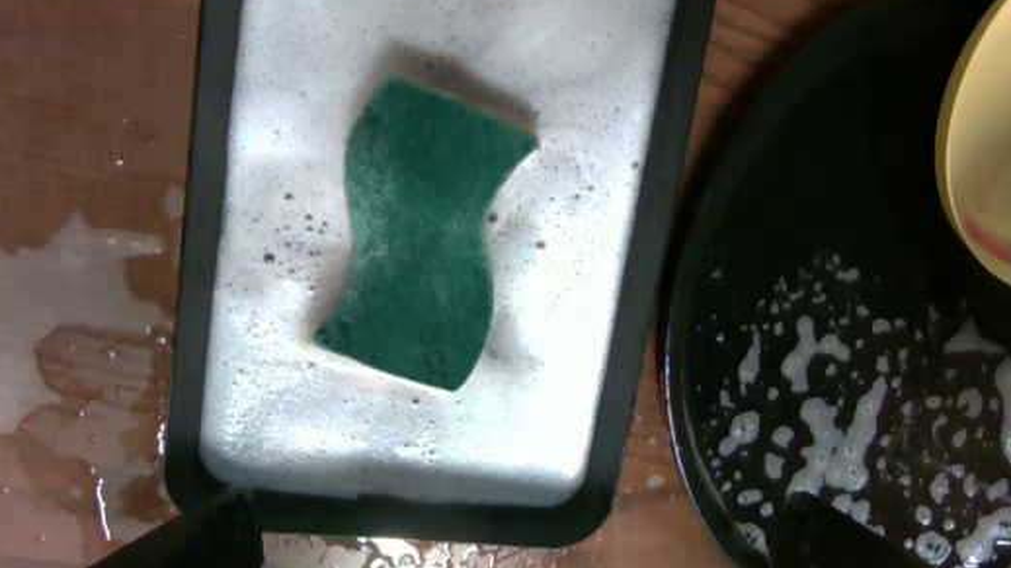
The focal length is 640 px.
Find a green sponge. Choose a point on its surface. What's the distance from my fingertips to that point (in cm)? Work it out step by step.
Where the fingertips would meet: at (509, 524), depth ≈ 9.5 cm
Green sponge: at (426, 237), depth ≈ 26.2 cm
Forward = object depth - fingertip depth = 26.2 - 9.5 = 16.7 cm
Right of the fingertips ≈ -3.6 cm
Down from the fingertips ≈ -6.0 cm
Total distance = sqrt(forward^2 + right^2 + down^2) = sqrt(16.7^2 + (-3.6)^2 + (-6.0)^2) = 18.1 cm
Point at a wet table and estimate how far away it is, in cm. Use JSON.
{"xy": [6, 143], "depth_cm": 25.0}
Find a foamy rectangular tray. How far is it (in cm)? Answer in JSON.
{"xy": [395, 516], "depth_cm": 28.9}
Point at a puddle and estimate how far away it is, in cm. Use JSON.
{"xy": [6, 328], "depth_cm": 26.2}
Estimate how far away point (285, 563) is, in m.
0.304
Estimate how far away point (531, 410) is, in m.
0.298
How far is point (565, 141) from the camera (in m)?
0.278
